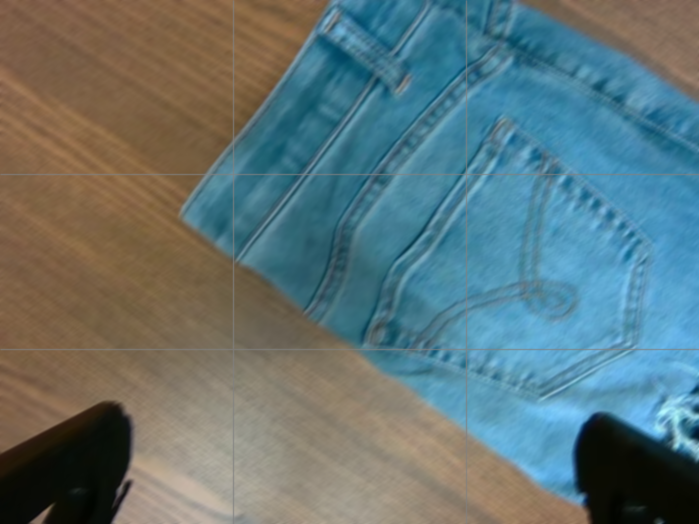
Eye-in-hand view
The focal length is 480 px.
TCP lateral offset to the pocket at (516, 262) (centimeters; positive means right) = +9.6
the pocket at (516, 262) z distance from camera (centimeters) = 28.5
